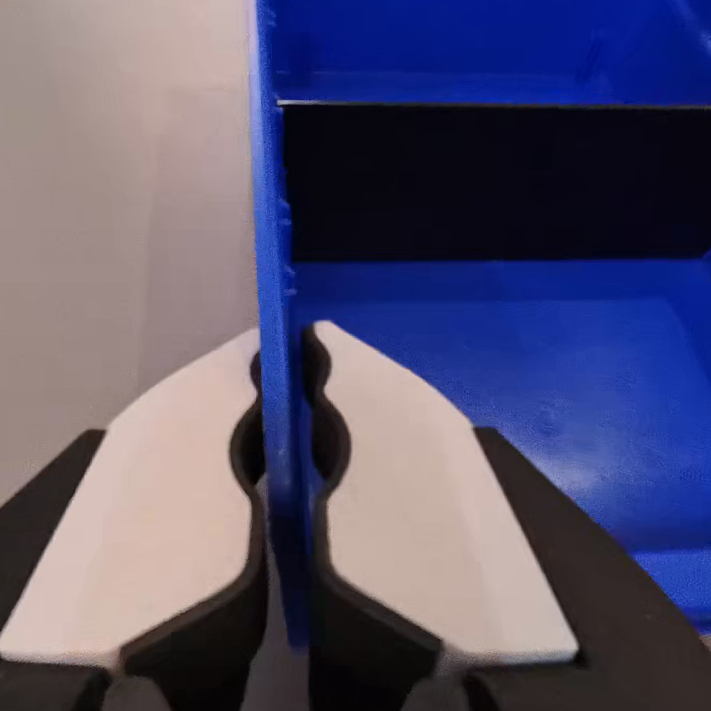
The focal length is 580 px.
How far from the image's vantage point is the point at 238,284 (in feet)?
0.788

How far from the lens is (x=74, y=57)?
30.4 centimetres

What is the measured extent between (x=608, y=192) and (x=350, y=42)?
0.518 ft

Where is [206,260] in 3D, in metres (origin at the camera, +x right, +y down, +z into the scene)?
(-0.066, -0.040, 0.244)

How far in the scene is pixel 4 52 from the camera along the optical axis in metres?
0.299

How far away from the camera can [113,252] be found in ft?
0.786

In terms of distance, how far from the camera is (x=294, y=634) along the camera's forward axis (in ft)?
0.418

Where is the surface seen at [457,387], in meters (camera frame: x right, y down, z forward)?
(0.036, 0.012, 0.227)

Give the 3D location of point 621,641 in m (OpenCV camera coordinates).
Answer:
(0.028, 0.031, 0.066)

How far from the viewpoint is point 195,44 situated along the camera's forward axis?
12.69 inches

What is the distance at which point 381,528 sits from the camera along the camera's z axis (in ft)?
0.254

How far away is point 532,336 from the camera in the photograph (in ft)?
0.800

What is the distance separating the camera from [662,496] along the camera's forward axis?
0.215 metres
